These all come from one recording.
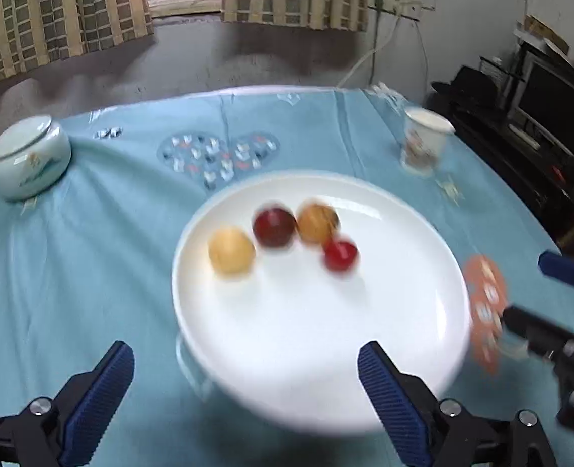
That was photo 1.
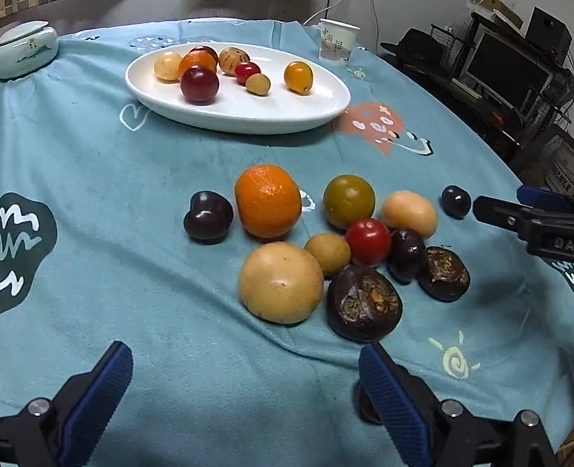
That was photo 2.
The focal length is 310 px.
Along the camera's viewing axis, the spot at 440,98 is one hundred four centimetres out.
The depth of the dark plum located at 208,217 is eighteen centimetres.
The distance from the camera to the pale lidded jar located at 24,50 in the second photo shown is thirty-one centimetres.
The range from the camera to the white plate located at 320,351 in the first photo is twenty-two centimetres.
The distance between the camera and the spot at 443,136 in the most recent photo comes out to thirty-nine centimetres.
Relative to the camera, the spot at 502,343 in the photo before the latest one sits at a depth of twenty-four centimetres.
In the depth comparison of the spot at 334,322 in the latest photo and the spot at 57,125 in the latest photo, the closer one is the spot at 334,322 in the latest photo.
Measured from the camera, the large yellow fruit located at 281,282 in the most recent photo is fifteen centimetres away.
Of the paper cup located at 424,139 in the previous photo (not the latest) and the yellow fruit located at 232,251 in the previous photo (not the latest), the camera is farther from the paper cup.
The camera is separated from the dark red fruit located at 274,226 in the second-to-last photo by twenty-seven centimetres.
